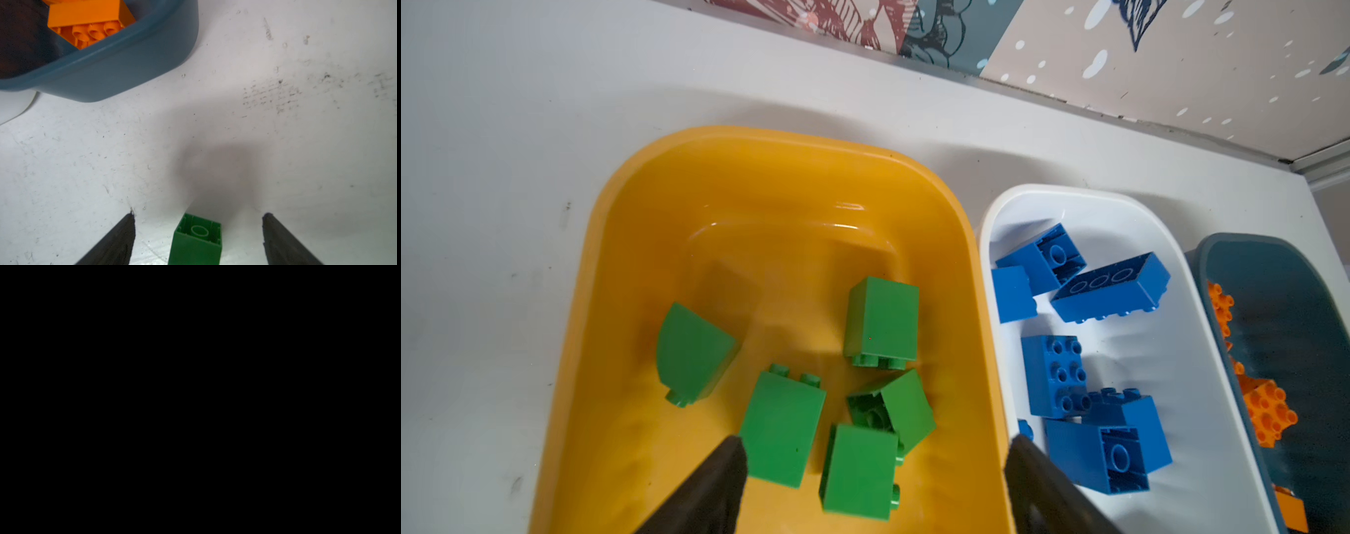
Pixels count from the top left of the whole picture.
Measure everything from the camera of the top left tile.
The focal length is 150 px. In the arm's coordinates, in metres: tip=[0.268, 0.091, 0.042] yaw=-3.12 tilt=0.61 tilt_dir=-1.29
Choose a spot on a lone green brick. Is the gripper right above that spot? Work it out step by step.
Lone green brick: pixel (195, 244)
Where the gripper would land: (205, 203)
Offset right in the picture ~ -0.001 m
Offset up in the picture ~ -0.015 m
Picture right, in the arm's axes = (cos(yaw), sin(yaw)) = (cos(-3.12), sin(-3.12)) = (-1.000, -0.022)
Picture up, in the arm's axes = (-sin(yaw), cos(yaw)) = (0.022, -1.000)
Move = offset right * picture right + offset up * picture up = -0.001 * (-1.000, -0.022) + (-0.015) * (0.022, -1.000) = (0.001, 0.015) m
Goal = tip + move = (0.268, 0.091) + (0.001, 0.015) = (0.269, 0.106) m
Length of the move = sqrt(0.001**2 + 0.015**2) = 0.015 m
Lined up (within 0.02 m)? 0.015 < 0.02, so yes
